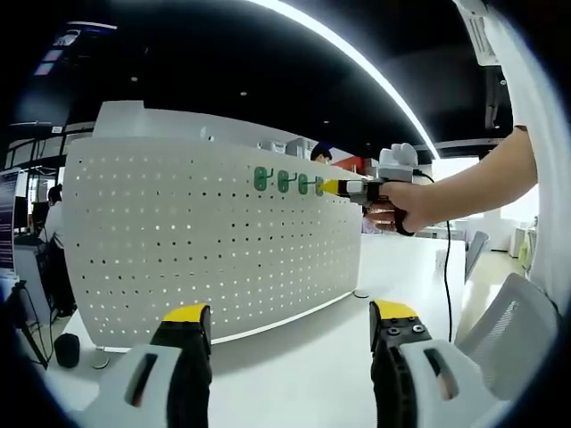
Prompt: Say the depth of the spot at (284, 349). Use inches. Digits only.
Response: 11.4

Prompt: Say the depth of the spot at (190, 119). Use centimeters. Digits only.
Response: 233.2

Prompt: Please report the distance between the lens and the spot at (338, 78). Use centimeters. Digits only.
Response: 203.2

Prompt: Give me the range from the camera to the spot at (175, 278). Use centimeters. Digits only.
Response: 25.3

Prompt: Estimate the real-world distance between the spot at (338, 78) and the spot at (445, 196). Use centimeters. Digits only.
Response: 267.8

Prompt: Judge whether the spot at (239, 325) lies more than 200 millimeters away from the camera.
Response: Yes.

